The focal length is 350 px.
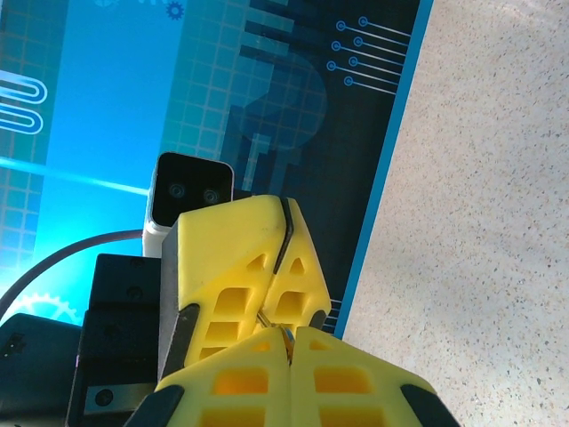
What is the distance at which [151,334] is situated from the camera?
0.141 m

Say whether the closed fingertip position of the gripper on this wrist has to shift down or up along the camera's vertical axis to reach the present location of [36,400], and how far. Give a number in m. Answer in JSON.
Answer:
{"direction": "down", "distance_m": 0.057}

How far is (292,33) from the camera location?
63.4cm

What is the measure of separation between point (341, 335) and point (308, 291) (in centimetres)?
62.6

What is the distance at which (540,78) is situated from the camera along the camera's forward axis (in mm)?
314

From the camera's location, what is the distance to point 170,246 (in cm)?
12.0

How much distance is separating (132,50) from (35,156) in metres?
0.255

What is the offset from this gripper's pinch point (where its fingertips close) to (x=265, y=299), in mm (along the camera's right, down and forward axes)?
(-8, -10, 13)

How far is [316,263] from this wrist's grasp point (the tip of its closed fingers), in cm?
2.5

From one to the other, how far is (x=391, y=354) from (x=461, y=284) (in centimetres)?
16.0

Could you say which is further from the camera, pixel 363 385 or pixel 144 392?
pixel 144 392

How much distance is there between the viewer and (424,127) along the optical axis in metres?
0.512

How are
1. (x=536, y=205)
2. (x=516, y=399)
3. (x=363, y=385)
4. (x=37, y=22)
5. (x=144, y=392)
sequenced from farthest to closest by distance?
1. (x=37, y=22)
2. (x=536, y=205)
3. (x=516, y=399)
4. (x=144, y=392)
5. (x=363, y=385)

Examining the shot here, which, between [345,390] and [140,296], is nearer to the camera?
[345,390]

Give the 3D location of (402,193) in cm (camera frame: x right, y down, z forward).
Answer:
(18.0, -3.6, 53.6)

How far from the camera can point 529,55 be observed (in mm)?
335

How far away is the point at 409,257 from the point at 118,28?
611mm

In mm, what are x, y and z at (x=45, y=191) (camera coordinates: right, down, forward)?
(-434, -46, 624)

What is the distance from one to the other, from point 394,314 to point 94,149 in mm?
576

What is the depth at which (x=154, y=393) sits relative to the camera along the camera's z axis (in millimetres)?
62

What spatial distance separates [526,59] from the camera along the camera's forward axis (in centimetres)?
33.7

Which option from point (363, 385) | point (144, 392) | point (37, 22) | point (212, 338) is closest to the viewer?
point (363, 385)

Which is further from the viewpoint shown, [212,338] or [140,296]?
[140,296]

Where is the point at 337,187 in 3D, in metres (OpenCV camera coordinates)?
(0.102, -0.059, 0.689)

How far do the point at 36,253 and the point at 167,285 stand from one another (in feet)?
2.212

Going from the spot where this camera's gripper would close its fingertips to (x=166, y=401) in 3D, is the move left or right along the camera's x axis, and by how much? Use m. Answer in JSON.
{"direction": "left", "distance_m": 0.022}

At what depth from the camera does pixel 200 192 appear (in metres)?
0.188
